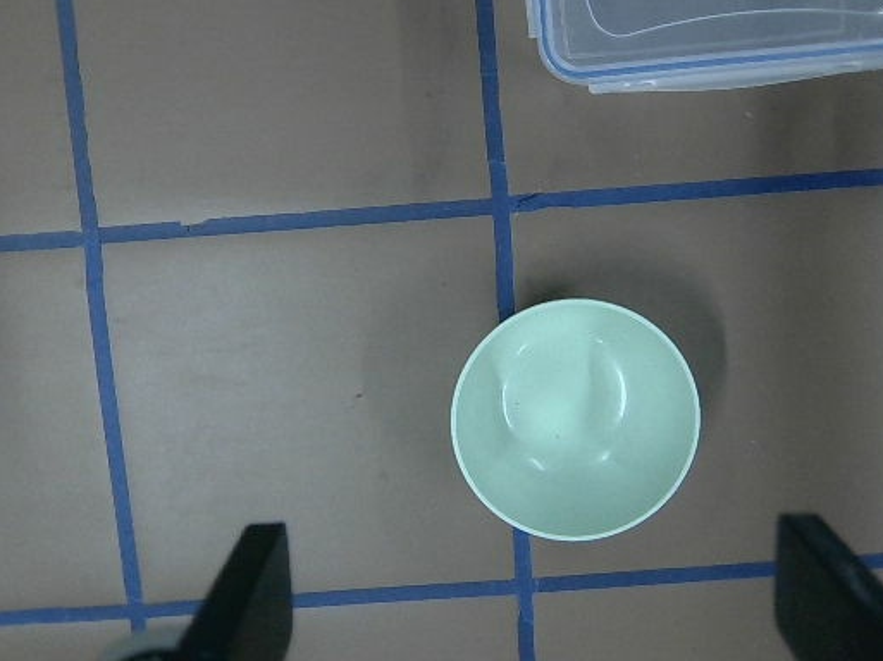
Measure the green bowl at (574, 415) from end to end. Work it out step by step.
Actual span ≈ 13.5 cm
Endpoints: (451, 420), (699, 420)
Span in pixels = 699 - 451 = 248 px
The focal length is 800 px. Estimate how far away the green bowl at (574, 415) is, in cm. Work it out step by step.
Distance from the camera = focal length · actual span / span in pixels = 800 · 13.5 / 248 = 43.5 cm
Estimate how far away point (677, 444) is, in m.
0.442
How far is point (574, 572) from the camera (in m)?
0.499
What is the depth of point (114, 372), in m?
0.483
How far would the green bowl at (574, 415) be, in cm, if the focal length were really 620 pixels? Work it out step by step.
Distance from the camera = focal length · actual span / span in pixels = 620 · 13.5 / 248 = 33.8 cm
